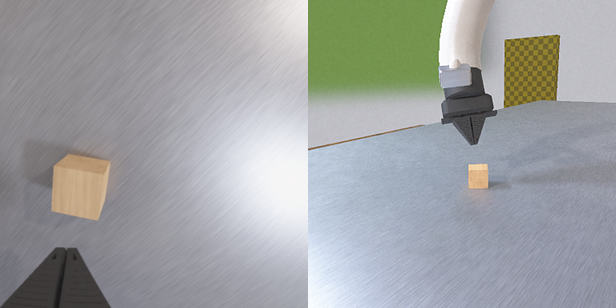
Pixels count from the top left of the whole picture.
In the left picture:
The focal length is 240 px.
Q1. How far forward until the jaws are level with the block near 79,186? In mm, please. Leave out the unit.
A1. 42

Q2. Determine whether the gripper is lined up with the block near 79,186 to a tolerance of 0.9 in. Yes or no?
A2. Yes

